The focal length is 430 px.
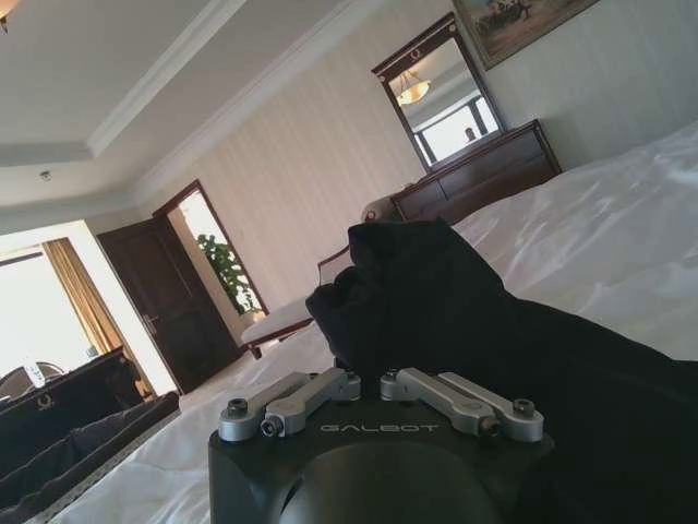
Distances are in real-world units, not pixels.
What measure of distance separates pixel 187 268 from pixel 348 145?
8.286 feet

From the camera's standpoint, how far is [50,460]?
3.279 feet

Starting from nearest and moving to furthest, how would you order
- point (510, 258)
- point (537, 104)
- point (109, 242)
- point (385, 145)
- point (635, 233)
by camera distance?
point (635, 233) → point (510, 258) → point (537, 104) → point (385, 145) → point (109, 242)

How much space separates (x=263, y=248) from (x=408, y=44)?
7.936 ft

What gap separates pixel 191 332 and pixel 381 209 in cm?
285.5

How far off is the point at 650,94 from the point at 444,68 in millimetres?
1409

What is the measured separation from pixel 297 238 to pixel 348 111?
1339mm

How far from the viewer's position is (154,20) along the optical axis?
2.716 metres

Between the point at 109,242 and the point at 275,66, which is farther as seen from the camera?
the point at 109,242

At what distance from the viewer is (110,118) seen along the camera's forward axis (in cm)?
356.2

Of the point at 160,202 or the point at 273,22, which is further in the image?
the point at 160,202

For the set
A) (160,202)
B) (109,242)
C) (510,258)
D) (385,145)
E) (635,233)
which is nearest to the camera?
(635,233)

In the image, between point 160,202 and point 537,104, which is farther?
point 160,202

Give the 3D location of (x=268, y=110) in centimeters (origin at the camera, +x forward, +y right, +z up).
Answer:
(409.4, -72.4, 149.2)

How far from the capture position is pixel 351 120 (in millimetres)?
3777

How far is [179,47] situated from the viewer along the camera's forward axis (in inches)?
121.53

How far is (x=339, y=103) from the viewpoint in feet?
12.385

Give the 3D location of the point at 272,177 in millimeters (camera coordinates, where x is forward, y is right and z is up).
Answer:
(4288, -723, 889)

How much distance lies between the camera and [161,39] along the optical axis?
2948 millimetres

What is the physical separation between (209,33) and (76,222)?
8.908 ft

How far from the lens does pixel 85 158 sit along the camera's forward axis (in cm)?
377.1

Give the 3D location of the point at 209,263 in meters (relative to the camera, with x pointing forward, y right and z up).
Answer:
(5.418, -1.702, 0.031)

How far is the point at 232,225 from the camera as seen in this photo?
184.09 inches
